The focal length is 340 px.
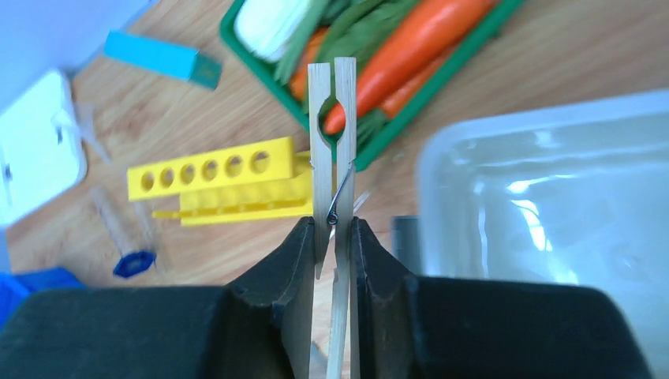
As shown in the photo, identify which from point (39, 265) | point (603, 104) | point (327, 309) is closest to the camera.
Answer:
point (603, 104)

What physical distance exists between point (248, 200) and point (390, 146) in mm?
189

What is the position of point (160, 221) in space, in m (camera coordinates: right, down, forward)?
(-0.256, 0.051, 0.506)

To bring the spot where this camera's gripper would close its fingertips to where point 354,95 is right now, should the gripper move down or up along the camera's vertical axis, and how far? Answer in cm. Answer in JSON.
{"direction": "up", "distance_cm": 5.4}

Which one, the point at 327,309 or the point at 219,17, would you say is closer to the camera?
the point at 327,309

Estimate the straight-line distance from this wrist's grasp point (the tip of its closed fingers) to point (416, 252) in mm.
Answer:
107

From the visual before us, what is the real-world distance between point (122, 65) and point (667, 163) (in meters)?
0.70

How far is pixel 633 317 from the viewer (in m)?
0.28

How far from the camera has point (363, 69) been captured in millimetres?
308

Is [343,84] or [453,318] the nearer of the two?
[453,318]

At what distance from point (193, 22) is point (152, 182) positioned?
0.834 ft

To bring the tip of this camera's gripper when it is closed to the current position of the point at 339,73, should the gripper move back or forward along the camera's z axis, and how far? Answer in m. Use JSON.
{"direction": "back", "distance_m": 0.020}

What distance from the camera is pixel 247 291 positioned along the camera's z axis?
0.242 feet

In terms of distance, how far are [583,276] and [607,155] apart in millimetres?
105

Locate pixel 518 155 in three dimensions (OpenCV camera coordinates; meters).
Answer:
(0.148, -0.026, 0.266)

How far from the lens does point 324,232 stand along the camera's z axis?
143 mm

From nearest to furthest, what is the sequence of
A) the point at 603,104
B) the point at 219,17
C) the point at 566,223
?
the point at 603,104
the point at 566,223
the point at 219,17

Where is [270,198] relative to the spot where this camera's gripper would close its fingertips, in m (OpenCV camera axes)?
(-0.068, -0.005, 0.262)

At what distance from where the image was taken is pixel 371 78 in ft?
0.99

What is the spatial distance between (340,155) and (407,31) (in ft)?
0.64

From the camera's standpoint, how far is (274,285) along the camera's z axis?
7.8 centimetres

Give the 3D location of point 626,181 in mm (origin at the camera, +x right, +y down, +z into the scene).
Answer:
(248, -5, 281)

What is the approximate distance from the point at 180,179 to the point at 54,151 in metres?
0.43

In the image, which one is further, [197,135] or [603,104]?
[197,135]

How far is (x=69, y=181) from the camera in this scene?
0.59 meters

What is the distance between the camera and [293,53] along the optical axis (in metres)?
0.34

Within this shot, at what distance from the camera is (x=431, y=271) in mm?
205
